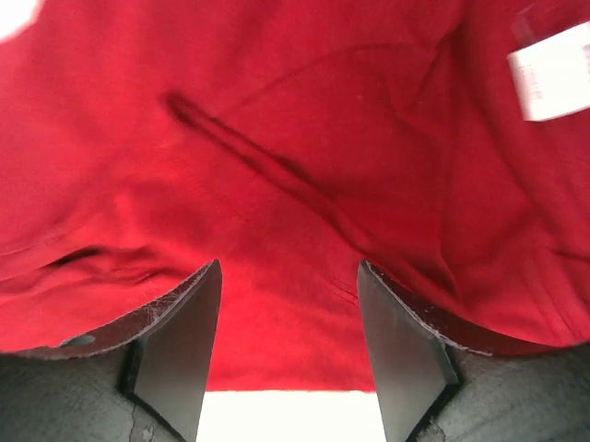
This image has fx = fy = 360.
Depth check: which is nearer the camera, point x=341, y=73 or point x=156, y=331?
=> The nearer one is point x=156, y=331.
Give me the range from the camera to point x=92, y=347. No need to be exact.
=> Point x=92, y=347 sits about 7 cm away.
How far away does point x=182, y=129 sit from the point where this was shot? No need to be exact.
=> Roughly 16 cm from the viewpoint.
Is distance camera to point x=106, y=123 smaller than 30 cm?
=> yep
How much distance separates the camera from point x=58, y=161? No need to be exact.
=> It's about 19 cm away.
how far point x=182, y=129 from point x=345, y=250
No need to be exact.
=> Estimated: 9 cm.
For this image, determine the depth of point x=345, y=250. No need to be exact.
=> Around 17 cm.
